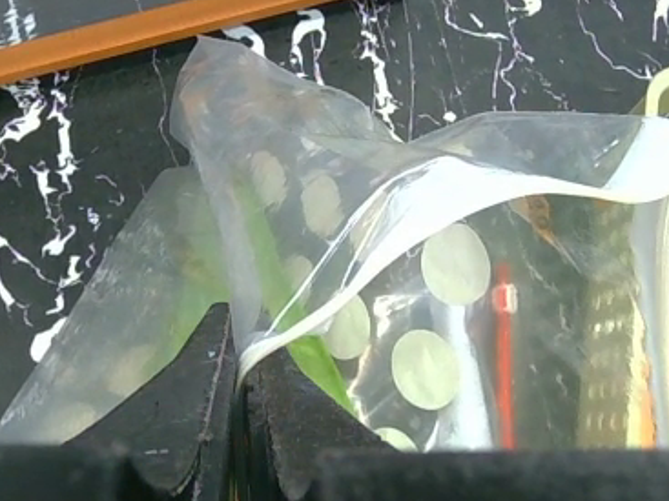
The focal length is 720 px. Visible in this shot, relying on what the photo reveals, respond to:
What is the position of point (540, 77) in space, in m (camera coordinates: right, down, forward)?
(0.119, -0.101, 0.429)

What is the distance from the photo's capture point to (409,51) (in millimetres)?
429

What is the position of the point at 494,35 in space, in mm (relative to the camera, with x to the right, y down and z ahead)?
(94, -128, 434)

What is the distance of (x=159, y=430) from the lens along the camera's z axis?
81 mm

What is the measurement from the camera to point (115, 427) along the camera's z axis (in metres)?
0.08

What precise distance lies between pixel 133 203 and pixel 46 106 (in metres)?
0.08

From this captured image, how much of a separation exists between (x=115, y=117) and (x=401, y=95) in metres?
0.17

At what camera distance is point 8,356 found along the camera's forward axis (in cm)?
37.6

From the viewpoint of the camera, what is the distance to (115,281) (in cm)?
38.4

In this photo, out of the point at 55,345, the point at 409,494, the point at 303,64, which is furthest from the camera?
the point at 303,64

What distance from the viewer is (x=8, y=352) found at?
1.236ft

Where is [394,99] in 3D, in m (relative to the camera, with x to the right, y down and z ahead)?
(0.034, -0.088, 0.421)

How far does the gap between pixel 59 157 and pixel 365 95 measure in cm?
18.3

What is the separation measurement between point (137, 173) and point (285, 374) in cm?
32.4

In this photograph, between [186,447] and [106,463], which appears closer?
[106,463]

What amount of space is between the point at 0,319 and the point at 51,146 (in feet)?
0.34

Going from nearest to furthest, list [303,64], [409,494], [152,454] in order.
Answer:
[409,494], [152,454], [303,64]

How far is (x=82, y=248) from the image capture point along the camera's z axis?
39.2cm

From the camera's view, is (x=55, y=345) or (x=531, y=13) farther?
(x=531, y=13)

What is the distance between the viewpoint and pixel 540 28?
0.44m

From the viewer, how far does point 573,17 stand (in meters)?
0.44

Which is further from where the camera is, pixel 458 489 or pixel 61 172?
pixel 61 172

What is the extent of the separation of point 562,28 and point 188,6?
221 mm
